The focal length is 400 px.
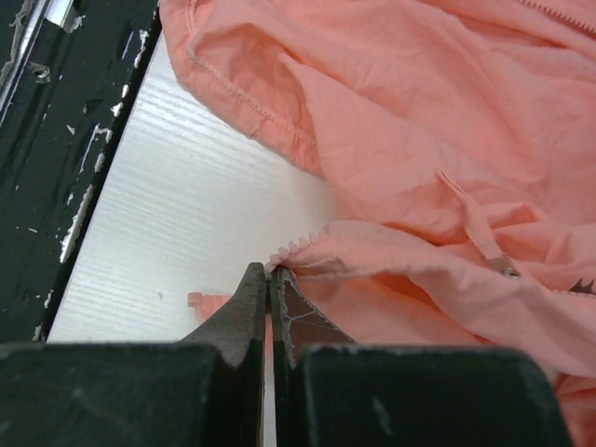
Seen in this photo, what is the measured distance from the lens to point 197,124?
0.246 meters

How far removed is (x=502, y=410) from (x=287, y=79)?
0.237m

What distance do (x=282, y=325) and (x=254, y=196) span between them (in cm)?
16.9

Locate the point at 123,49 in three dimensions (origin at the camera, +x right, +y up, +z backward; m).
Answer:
(-0.107, 0.106, -0.239)

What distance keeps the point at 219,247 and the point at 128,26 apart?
0.146 metres

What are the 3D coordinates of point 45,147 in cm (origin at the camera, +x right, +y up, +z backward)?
(-14.7, 4.4, -22.3)

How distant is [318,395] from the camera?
1.28 inches

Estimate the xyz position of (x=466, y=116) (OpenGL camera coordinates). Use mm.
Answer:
(105, 67, -260)

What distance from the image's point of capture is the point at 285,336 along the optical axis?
0.264 feet

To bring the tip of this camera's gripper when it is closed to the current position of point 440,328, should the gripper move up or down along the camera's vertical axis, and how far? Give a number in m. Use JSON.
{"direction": "down", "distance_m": 0.041}

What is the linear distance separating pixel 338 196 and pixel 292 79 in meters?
0.078

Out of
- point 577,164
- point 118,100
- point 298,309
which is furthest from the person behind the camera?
point 577,164

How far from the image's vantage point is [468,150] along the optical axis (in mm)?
258

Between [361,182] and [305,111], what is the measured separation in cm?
6.1

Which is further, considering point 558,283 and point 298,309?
point 558,283

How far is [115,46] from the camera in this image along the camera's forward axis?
23.7 centimetres

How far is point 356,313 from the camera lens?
226 millimetres

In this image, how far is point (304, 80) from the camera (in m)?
0.232

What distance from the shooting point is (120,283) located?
22.9 centimetres

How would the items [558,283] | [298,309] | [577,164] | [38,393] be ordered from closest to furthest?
[38,393] → [298,309] → [558,283] → [577,164]

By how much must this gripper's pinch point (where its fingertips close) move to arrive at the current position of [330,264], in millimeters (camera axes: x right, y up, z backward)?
(23, 1, -14)

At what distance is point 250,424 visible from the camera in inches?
2.34

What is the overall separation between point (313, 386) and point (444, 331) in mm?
218

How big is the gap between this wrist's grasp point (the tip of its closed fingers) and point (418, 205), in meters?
0.112

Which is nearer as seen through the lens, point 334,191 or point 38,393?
point 38,393

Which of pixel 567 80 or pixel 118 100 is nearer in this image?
pixel 118 100

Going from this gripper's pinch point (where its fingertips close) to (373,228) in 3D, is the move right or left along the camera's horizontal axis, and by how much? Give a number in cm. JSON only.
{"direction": "right", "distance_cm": 4.6}
